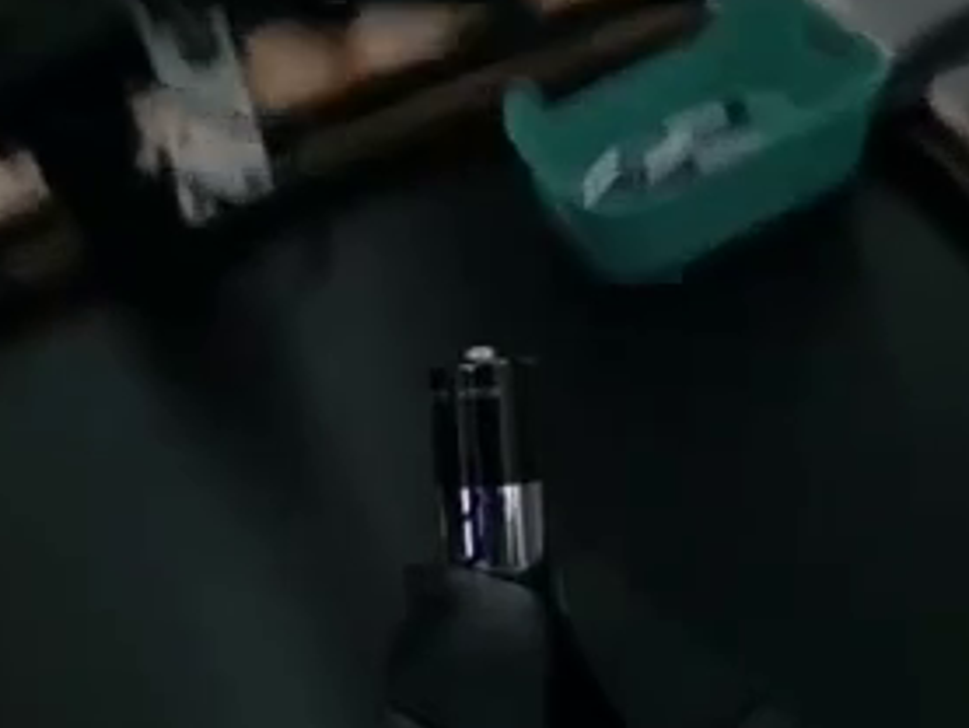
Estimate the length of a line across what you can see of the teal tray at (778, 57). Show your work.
True size ≈ 16.1 cm
Opposite edges: (547, 207), (861, 39)
Apparent size = √((861 - 547)² + (207 - 39)²) = 356 px
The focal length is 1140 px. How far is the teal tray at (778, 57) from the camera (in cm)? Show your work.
Depth = focal length · true size / apparent size = 1140 · 16.1 / 356 = 51.6 cm
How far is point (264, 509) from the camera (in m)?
0.481
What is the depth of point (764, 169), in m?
0.485
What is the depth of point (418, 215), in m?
0.574
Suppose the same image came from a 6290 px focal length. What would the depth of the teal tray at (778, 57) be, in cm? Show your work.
Depth = focal length · true size / apparent size = 6290 · 16.1 / 356 = 284.5 cm
